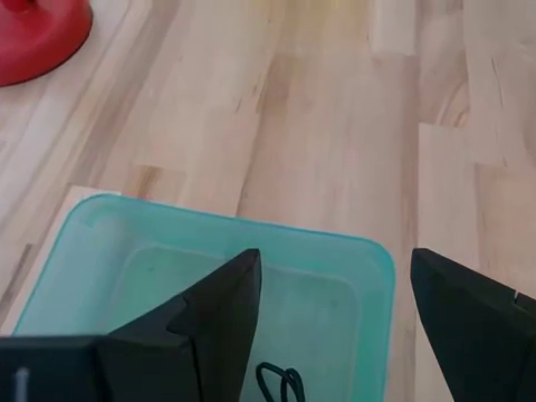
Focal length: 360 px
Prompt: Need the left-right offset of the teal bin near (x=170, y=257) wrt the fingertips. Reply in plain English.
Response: Something like 4.3 in to the left.

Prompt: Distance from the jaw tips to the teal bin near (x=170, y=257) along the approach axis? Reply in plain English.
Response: 5.4 in or so.

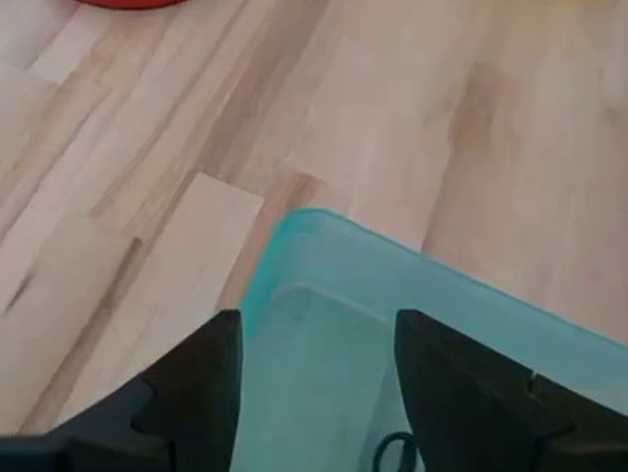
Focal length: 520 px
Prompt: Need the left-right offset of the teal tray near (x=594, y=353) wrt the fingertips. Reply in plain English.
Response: Something like 5.1 in to the right.

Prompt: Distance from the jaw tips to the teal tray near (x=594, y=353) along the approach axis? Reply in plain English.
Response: 3.9 in or so.

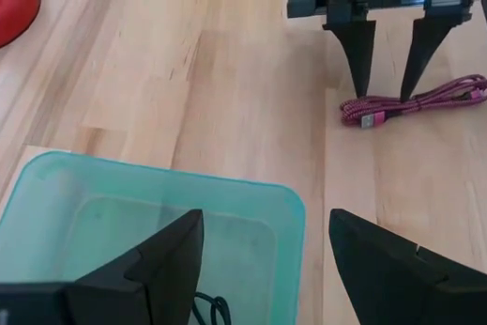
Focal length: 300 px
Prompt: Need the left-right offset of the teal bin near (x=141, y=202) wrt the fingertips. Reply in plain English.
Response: Something like 3.8 in to the left.

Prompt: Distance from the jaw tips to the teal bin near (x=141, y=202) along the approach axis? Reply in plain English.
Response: 5.4 in or so.

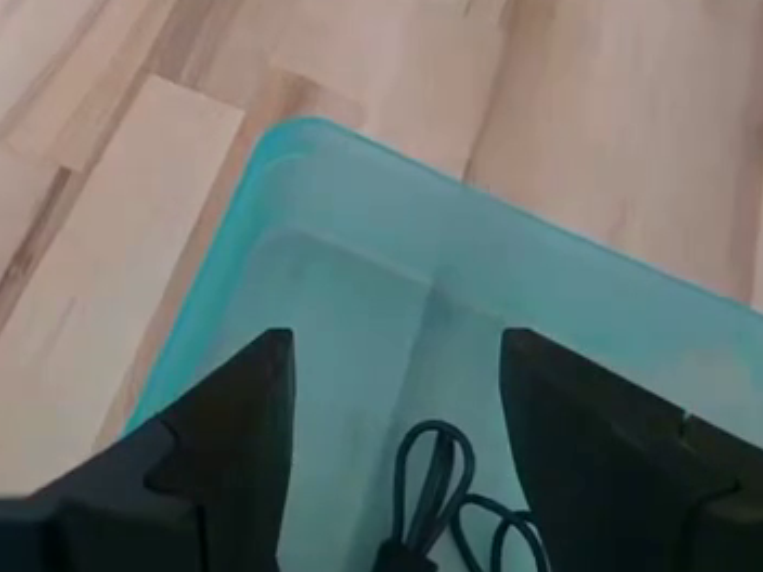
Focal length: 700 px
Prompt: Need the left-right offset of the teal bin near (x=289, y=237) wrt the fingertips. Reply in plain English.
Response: Something like 1.2 in to the left.

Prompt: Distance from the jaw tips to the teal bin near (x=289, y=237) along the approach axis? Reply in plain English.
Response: 6.2 in or so.

